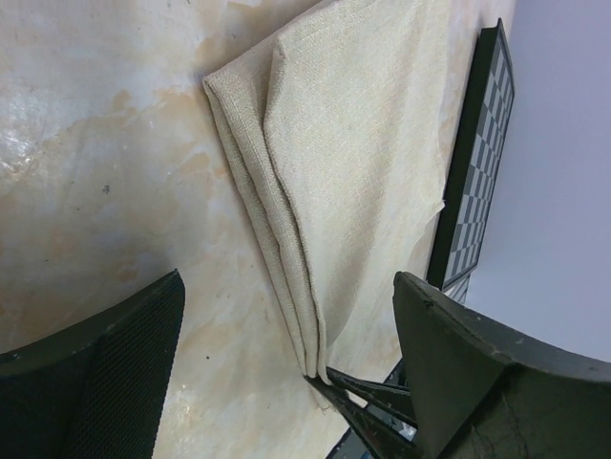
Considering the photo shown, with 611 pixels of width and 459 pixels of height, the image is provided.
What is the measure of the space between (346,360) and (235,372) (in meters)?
0.14

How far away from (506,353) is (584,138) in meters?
0.76

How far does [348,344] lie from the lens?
316mm

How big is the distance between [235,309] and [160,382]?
66 millimetres

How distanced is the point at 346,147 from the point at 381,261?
127 millimetres

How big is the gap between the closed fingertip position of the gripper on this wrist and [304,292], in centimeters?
7.2

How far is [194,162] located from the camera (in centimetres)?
14.6

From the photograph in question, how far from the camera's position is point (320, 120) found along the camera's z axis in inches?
8.07

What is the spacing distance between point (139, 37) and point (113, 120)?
1.01 inches

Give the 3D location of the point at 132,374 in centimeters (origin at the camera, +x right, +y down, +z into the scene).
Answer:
(-4.3, 3.6, 9.9)

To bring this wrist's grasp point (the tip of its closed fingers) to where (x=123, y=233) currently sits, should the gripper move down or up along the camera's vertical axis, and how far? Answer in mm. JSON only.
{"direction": "up", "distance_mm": 18}

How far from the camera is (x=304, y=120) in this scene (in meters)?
0.19

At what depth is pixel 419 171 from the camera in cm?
35.9

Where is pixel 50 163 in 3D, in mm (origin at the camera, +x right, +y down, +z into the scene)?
(-66, -17, 103)

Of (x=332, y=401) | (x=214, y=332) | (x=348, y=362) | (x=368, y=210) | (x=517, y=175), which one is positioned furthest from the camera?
(x=517, y=175)

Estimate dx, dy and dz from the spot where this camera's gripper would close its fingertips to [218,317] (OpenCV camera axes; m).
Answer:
(-0.031, 0.019, 0.028)

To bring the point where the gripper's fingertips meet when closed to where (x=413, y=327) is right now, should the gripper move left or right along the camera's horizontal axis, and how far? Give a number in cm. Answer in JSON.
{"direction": "right", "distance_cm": 3.9}

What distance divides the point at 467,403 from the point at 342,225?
0.566ft

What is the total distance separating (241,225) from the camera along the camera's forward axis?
0.18 meters

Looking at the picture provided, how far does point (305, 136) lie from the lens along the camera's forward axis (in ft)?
0.64

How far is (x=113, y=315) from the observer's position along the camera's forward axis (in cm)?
10.1

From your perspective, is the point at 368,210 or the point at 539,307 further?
the point at 539,307

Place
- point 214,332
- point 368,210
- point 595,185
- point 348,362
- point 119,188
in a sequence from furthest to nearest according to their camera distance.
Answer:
point 595,185 > point 348,362 > point 368,210 > point 214,332 > point 119,188

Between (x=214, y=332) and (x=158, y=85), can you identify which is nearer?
(x=158, y=85)

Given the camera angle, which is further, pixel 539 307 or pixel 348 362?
pixel 539 307

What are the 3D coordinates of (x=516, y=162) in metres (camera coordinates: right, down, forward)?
(0.374, -0.120, 0.748)

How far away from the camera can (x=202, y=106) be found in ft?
0.47
